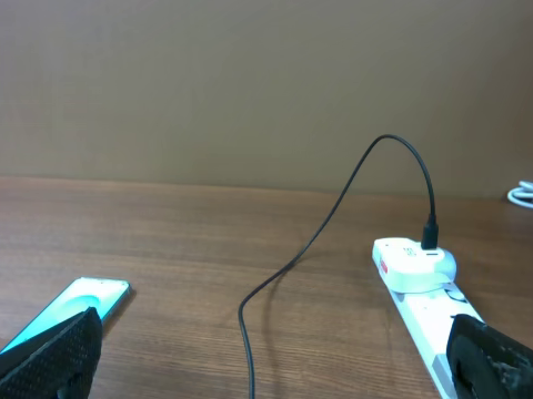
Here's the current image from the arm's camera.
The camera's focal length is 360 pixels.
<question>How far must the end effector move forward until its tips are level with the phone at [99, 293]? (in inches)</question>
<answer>9.0 inches.</answer>
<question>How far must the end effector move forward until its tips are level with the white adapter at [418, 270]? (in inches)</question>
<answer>8.4 inches.</answer>
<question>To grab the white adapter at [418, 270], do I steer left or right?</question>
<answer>Right.</answer>
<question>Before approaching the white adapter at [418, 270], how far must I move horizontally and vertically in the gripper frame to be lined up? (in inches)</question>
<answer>5.3 inches right / 5.3 inches down.</answer>
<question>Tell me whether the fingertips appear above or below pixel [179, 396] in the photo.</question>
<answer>Above.</answer>
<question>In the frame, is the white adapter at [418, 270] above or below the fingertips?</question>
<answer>Above.</answer>
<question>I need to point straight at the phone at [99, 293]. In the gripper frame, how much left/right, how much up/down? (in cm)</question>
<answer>18.6 centimetres left / 17.6 centimetres down.</answer>
